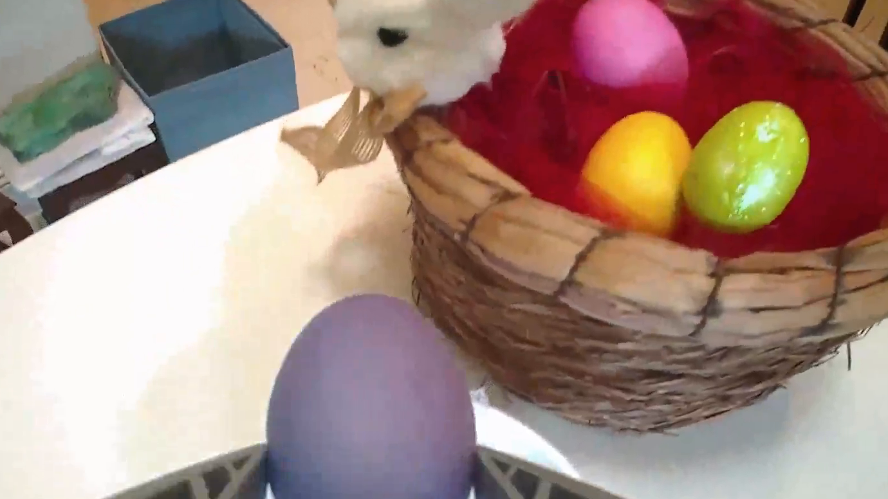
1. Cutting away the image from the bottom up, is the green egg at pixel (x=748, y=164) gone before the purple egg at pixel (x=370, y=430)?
No
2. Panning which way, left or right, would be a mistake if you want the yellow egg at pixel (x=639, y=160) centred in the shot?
Left
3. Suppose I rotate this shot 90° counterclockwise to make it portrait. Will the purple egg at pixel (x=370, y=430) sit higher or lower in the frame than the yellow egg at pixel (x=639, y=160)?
Lower
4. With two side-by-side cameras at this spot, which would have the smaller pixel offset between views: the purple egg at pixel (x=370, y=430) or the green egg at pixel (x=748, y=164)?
The green egg
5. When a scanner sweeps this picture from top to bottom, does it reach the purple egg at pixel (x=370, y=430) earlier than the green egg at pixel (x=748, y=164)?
No
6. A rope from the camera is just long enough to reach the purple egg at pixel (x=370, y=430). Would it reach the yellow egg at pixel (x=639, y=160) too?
No
